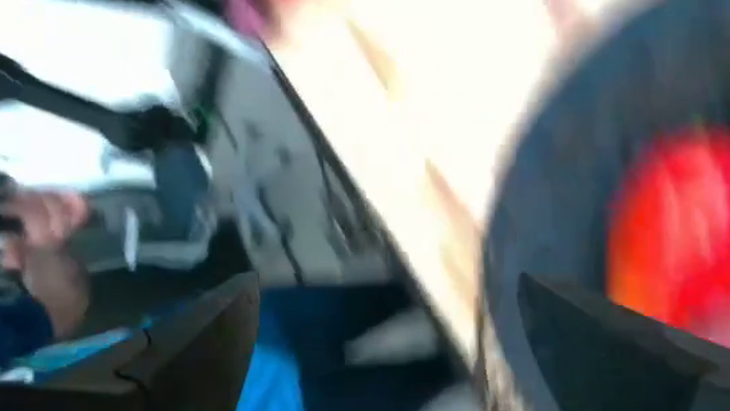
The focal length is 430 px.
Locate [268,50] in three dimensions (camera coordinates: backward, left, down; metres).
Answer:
(-0.606, 0.136, -0.217)

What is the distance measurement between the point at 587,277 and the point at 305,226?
193.2 centimetres

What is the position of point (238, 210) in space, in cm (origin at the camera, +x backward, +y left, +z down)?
(-239.7, 70.5, 3.0)

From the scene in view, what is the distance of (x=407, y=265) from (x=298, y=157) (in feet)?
5.832

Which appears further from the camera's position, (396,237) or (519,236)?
(396,237)

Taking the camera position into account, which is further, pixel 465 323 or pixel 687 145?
pixel 465 323

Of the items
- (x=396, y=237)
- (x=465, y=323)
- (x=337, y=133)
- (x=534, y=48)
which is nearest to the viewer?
(x=534, y=48)

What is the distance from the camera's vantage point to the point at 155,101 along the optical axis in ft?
2.451

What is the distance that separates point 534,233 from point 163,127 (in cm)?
65.1

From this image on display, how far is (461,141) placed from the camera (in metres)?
0.362

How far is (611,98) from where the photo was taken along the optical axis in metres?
0.268

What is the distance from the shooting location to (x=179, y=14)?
59.4 cm

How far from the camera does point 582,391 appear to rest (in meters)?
0.082

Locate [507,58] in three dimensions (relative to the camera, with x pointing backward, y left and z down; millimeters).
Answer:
(-323, -105, -108)

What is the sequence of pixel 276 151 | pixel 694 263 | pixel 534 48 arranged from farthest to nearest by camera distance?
pixel 276 151, pixel 534 48, pixel 694 263

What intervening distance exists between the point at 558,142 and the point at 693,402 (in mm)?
262

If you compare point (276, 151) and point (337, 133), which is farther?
point (276, 151)

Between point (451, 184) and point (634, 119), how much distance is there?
5.79 inches

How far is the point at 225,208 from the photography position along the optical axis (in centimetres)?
238.6

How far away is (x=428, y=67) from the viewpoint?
1.253ft

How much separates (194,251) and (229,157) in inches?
25.11

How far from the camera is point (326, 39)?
1.620 feet

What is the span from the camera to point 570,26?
28.5cm
